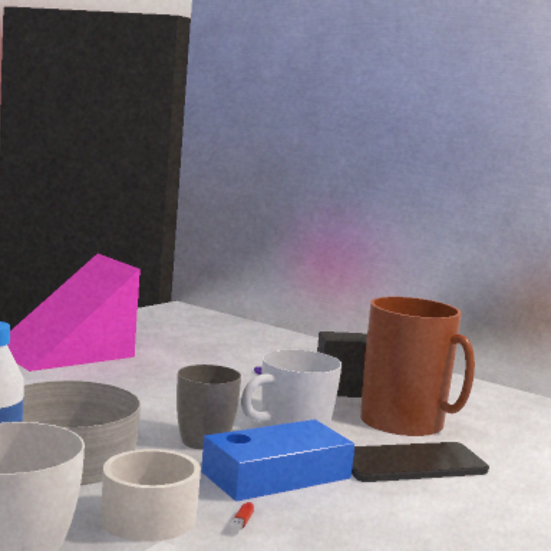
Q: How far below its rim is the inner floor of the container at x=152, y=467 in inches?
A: 1.4
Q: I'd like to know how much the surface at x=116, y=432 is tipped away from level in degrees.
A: 89
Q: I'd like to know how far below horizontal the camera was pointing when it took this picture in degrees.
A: 11
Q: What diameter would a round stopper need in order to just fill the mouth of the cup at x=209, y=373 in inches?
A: 2.3
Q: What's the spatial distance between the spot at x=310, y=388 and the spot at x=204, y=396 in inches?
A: 4.7
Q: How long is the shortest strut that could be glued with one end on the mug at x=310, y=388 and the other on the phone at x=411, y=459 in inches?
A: 2.1
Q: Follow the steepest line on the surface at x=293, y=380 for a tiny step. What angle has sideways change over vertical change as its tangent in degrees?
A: 3
